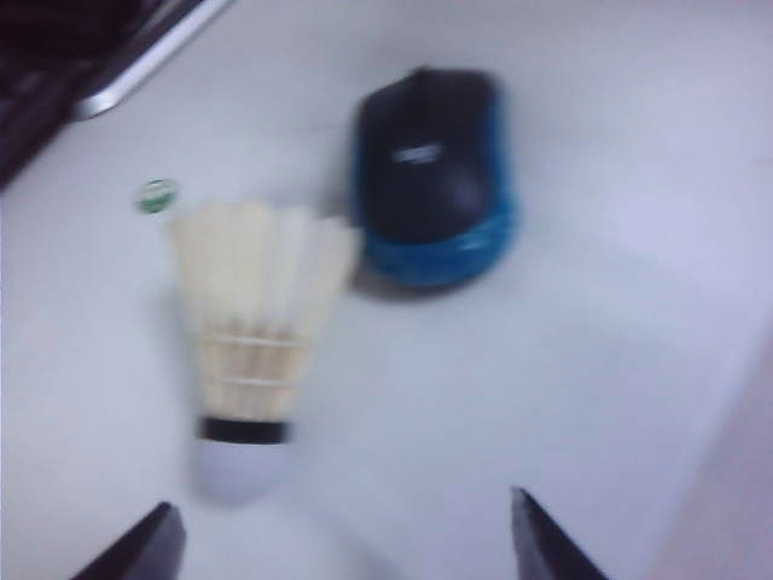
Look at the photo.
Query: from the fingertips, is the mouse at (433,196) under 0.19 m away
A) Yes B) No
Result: A)
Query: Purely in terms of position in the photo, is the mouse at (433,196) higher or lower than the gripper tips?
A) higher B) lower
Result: A)
